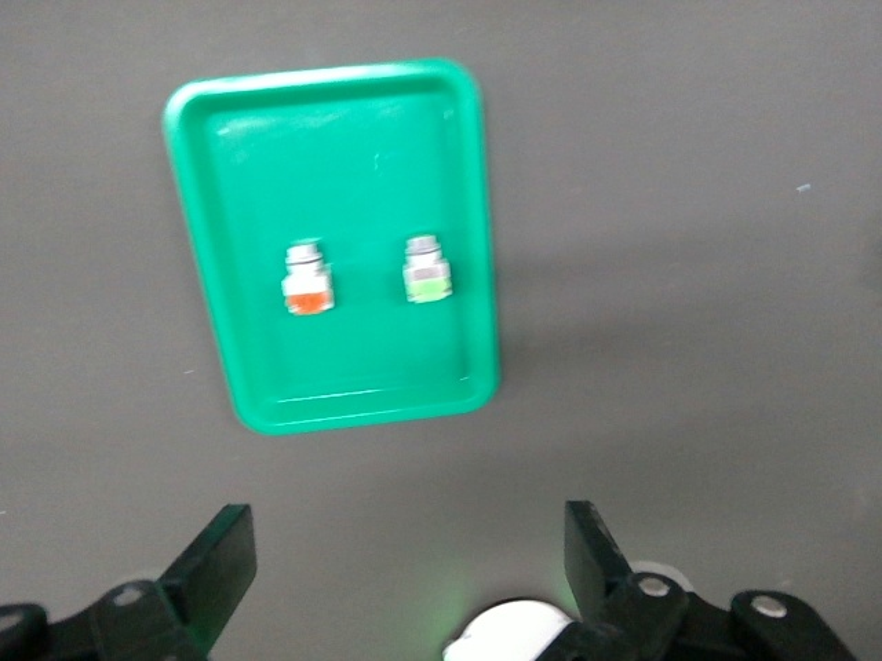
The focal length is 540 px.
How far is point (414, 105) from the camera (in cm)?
47.8
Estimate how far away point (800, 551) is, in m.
0.691
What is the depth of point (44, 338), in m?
0.522
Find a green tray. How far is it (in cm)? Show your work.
Location: (353, 159)
Edges: (318, 70), (353, 425)
Span in the image = √((353 - 318)² + (425 - 70)²) = 357 px
True span ≈ 33.4 cm
Distance from the camera = focal length × true span / span in the image = 540 × 33.4 / 357 = 50.5 cm
